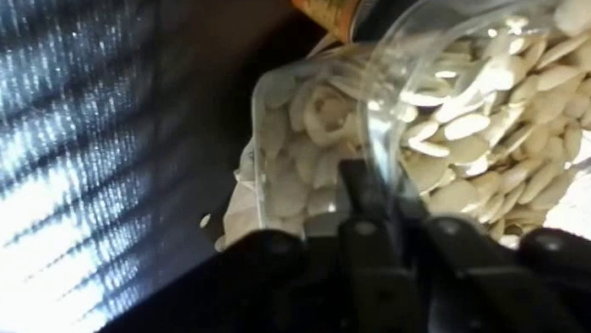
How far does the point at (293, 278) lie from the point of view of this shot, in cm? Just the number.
12.1
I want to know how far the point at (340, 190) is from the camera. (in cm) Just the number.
15.4
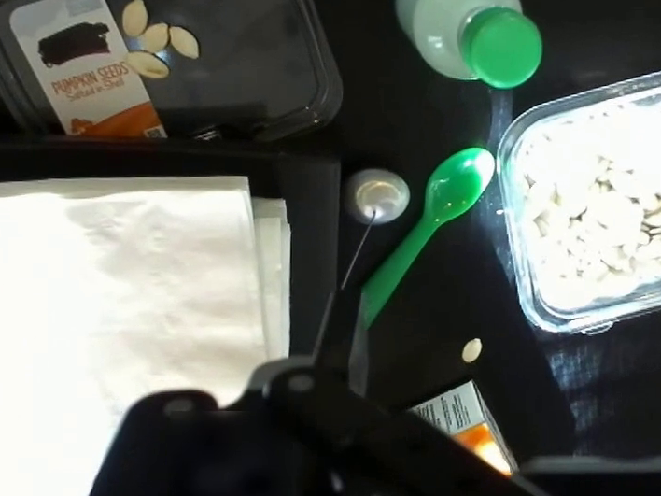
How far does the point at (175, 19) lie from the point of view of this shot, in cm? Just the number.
37.6
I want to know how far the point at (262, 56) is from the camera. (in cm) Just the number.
38.5
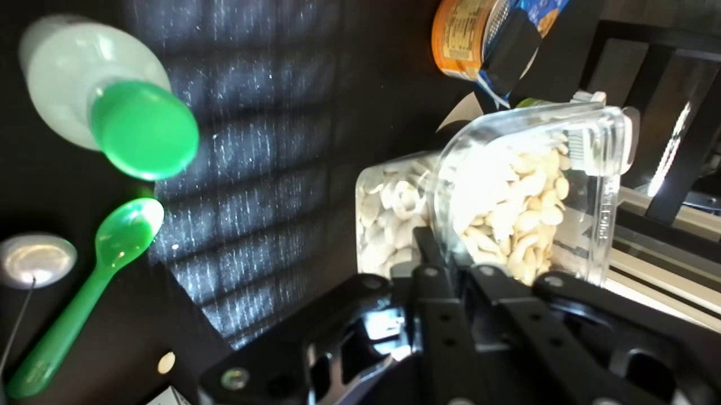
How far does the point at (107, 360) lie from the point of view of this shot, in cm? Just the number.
31.3
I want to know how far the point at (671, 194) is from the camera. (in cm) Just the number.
82.3
